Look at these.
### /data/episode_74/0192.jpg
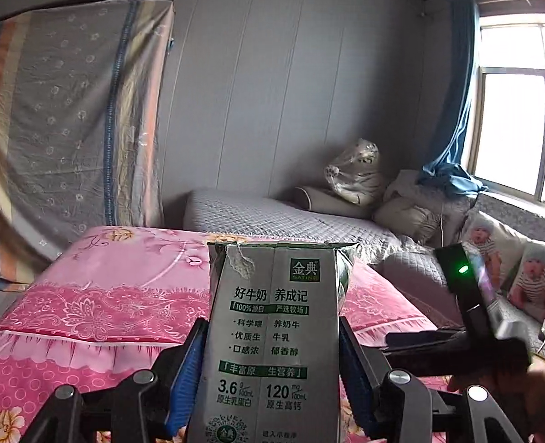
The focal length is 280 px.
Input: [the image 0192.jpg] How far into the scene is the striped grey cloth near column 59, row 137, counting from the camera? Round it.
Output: Roughly 1.1 metres from the viewpoint.
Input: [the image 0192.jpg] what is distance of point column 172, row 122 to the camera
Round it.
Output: That's 1.8 metres.
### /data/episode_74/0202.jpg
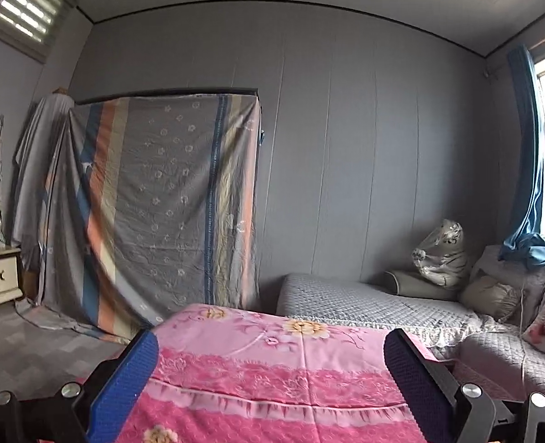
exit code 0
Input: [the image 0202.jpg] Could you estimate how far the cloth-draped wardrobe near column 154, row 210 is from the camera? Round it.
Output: 1.6 metres.
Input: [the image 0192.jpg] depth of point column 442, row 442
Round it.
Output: 0.2 metres from the camera.
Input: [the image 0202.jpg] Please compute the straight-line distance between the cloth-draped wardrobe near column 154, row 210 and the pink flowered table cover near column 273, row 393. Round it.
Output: That's roughly 1.5 metres.
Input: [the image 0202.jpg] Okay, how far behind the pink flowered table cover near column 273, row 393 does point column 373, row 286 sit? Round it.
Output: 1.6 metres more distance.
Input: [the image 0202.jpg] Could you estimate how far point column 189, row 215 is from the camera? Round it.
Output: Somewhere near 1.6 metres.
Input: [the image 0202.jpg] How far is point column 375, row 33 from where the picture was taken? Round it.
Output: It's about 2.1 metres away.
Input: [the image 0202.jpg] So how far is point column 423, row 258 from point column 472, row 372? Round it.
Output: roughly 1.1 metres
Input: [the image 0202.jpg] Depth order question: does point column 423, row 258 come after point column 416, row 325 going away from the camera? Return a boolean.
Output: True
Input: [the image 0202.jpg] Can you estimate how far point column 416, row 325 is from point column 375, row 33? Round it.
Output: Straight line: 2.5 metres.
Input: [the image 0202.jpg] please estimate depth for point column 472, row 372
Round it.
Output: About 0.9 metres from the camera.
